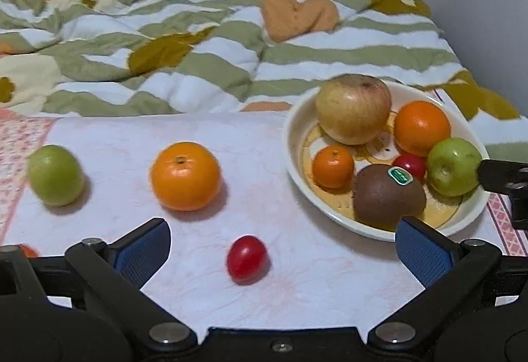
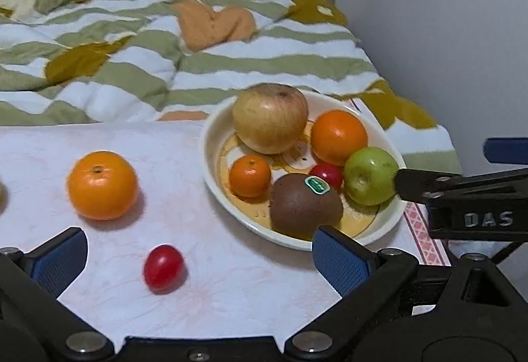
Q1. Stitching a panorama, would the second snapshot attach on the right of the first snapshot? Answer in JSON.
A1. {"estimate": "yes"}

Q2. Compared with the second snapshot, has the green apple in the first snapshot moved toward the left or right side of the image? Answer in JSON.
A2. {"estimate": "right"}

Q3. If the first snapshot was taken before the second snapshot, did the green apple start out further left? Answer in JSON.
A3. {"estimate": "no"}

